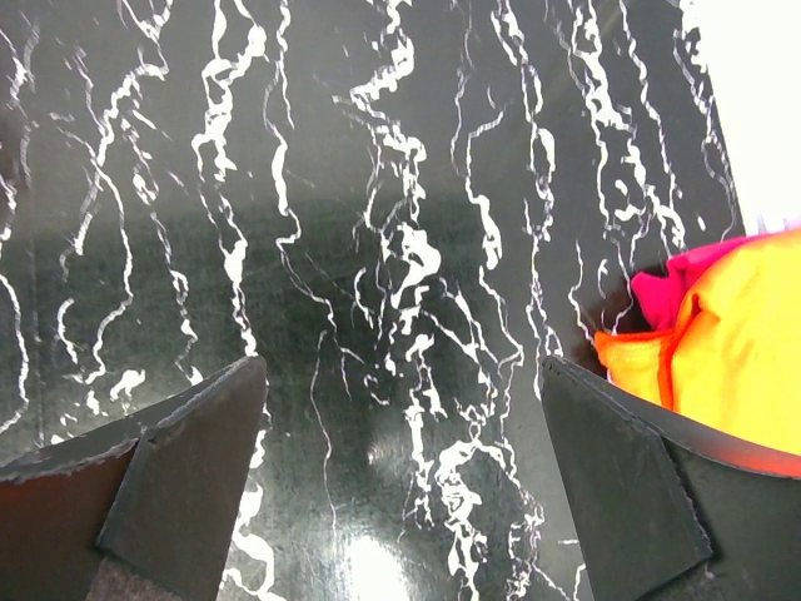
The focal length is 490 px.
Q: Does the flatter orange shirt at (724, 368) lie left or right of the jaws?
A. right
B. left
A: A
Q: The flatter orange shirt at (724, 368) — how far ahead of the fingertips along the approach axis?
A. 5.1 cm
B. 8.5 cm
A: B
